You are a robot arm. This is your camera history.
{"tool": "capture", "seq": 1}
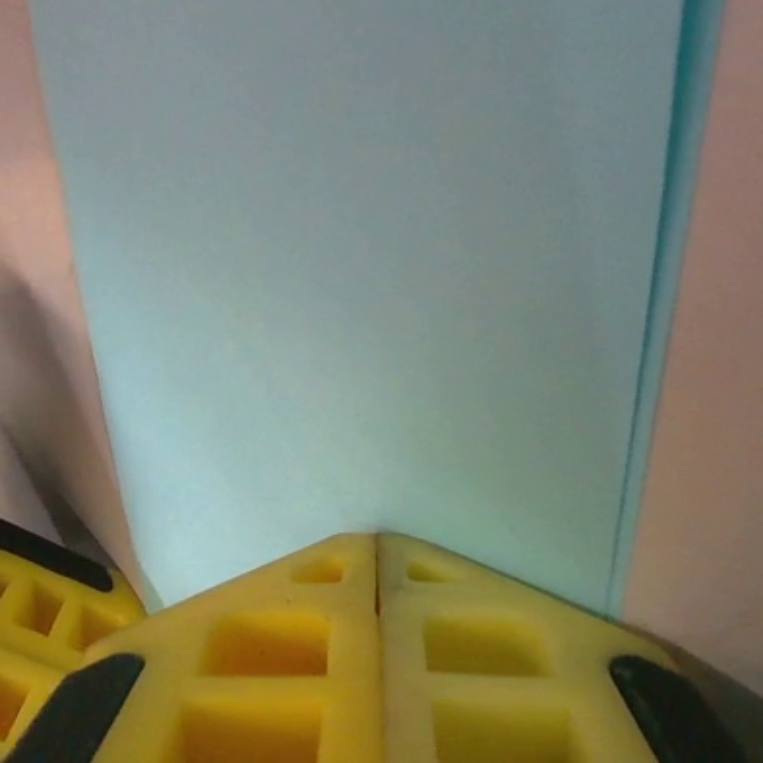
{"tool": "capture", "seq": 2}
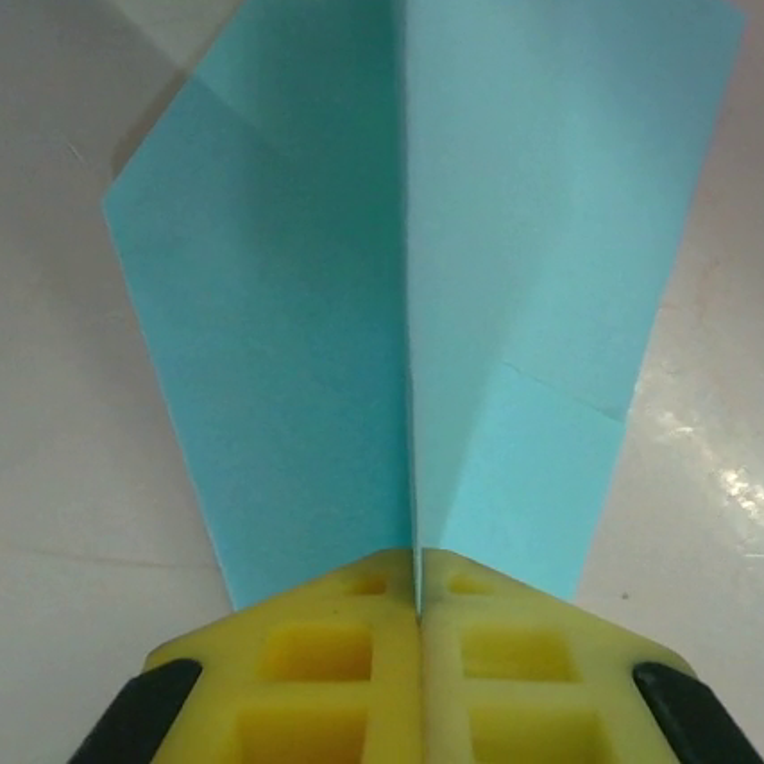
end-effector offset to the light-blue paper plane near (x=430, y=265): 0.2 cm right, then 2.7 cm up, then 4.9 cm forward.
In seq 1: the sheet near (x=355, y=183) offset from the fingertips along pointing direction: 0.6 cm.
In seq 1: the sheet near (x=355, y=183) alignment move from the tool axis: 0.3 cm left, then 4.8 cm up.
